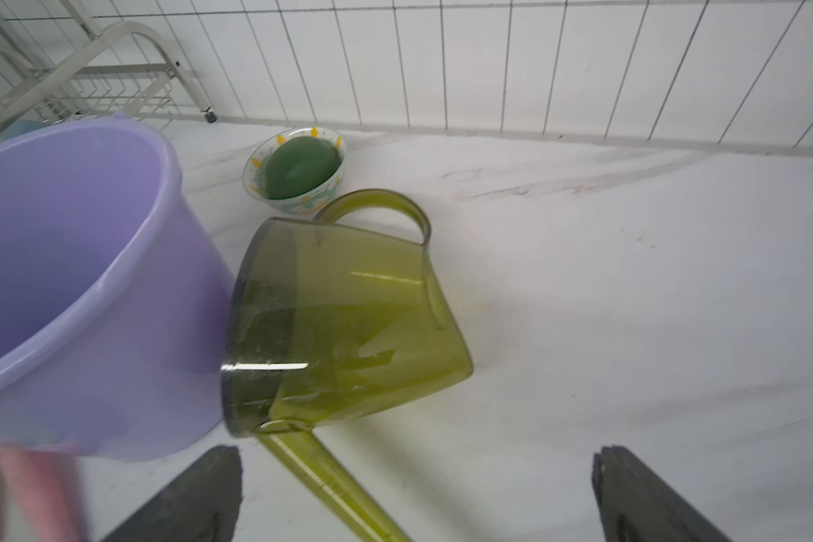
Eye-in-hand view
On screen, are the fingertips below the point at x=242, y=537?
no
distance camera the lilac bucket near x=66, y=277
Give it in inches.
12.7 inches
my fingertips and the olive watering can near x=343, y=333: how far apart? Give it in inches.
6.6 inches
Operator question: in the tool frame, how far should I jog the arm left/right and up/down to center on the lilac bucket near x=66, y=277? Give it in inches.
12.2 inches to the left and 2.9 inches down
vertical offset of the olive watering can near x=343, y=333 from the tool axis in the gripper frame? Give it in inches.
2.8 inches down
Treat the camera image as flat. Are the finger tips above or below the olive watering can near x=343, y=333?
below
